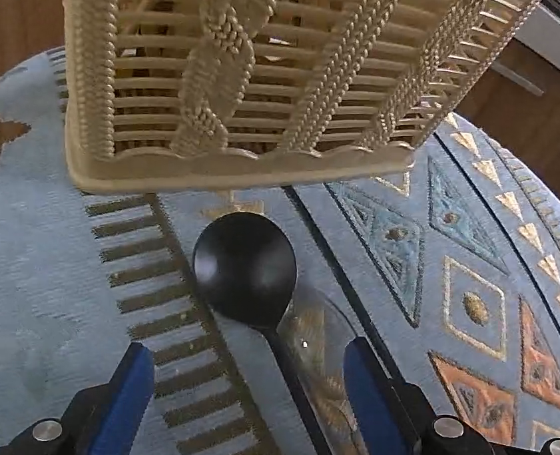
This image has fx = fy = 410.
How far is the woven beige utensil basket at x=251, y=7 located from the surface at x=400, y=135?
Around 11.4 centimeters

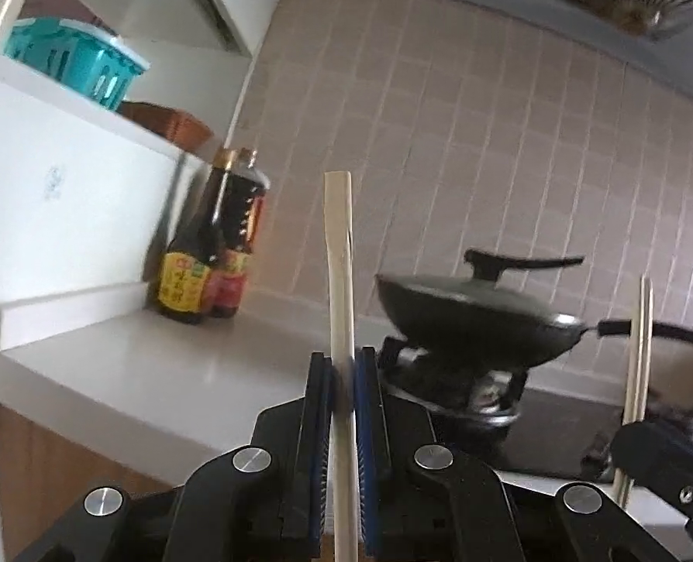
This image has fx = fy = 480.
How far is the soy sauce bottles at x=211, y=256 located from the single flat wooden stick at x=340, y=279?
Around 60.4 centimeters

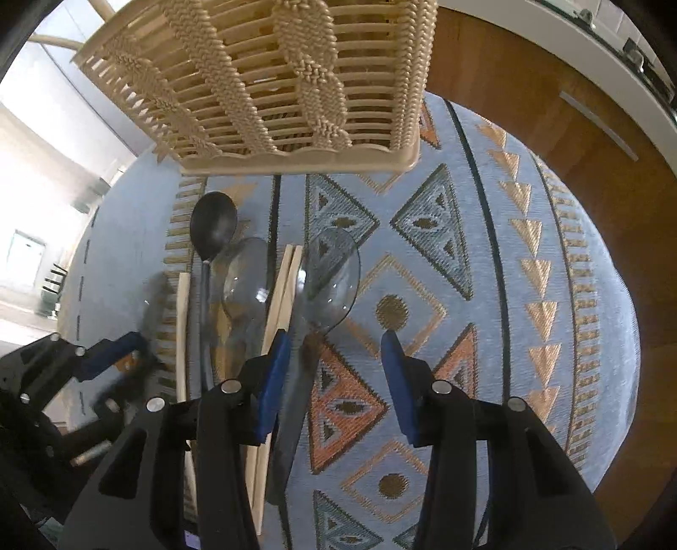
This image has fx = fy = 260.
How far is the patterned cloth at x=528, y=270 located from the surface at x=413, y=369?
Around 10.0 centimeters

